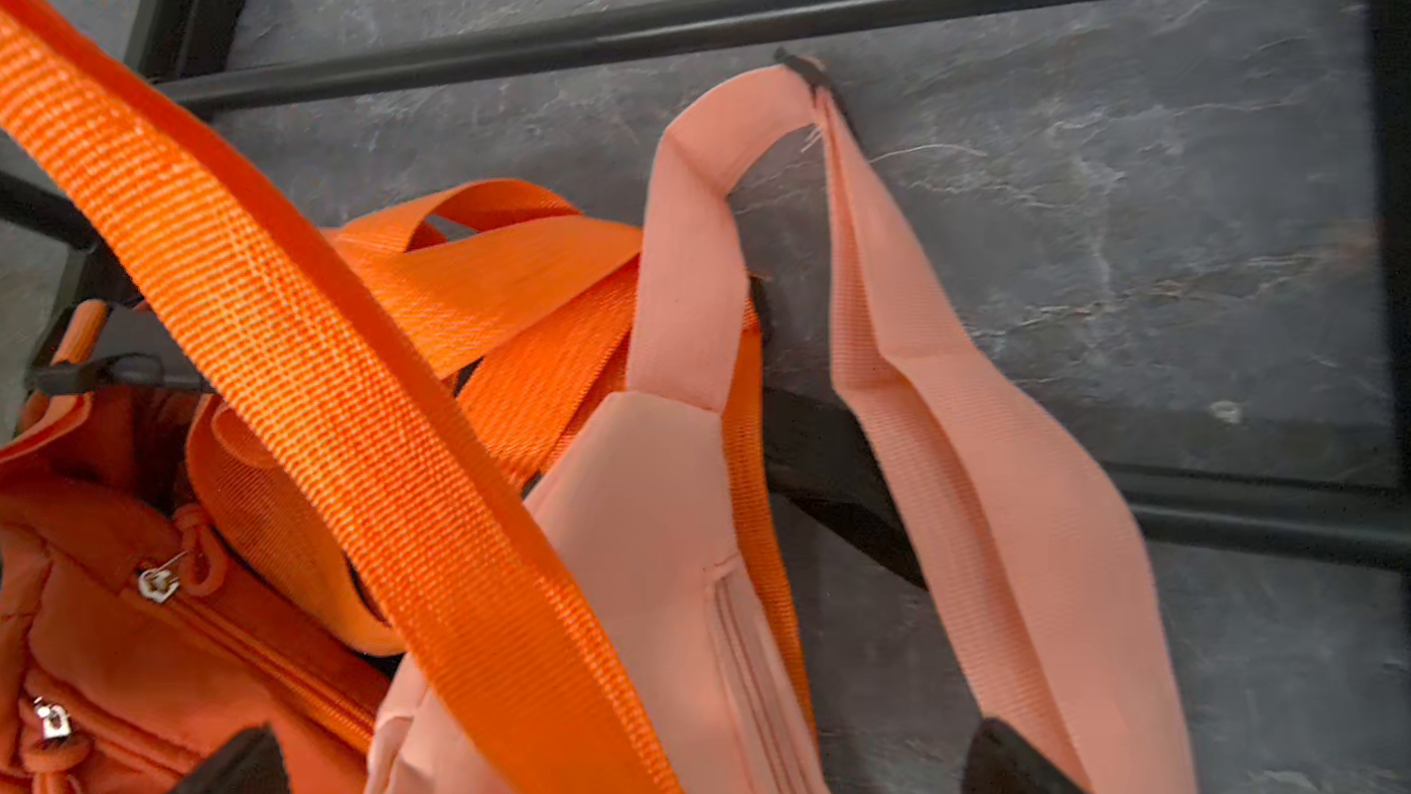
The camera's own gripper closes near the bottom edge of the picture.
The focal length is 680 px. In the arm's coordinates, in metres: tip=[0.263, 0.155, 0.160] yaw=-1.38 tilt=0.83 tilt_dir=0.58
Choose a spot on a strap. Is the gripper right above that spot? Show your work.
Strap: at (1064, 651)
Going straight down, the gripper lands at: (742, 699)
Offset right in the picture ~ 0.072 m
Offset up in the picture ~ 0.011 m
Picture right, in the arm's axes = (cos(yaw), sin(yaw)) = (cos(-1.38), sin(-1.38)) = (0.190, -0.982)
Picture up, in the arm's axes = (-sin(yaw), cos(yaw)) = (0.982, 0.190)
Move = offset right * picture right + offset up * picture up = 0.072 * (0.190, -0.982) + 0.011 * (0.982, 0.190) = (0.024, -0.069) m
Goal = tip + move = (0.263, 0.155) + (0.024, -0.069) = (0.287, 0.086) m
Distance to move = sqrt(0.024**2 + (-0.069)**2) = 0.073 m
Lined up (within 0.02 m)? 0.073 >= 0.02, so no
